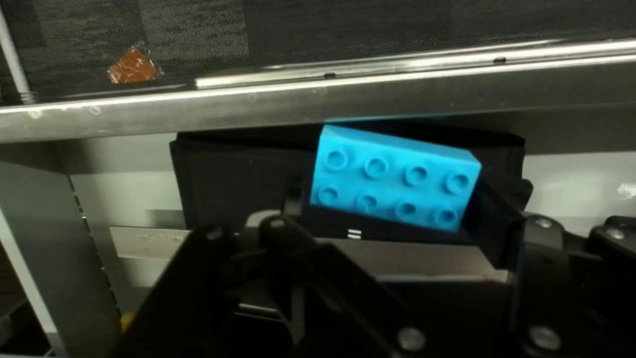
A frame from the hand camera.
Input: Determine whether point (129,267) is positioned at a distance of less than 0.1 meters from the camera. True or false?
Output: false
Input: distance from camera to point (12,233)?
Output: Looks like 0.247 meters.
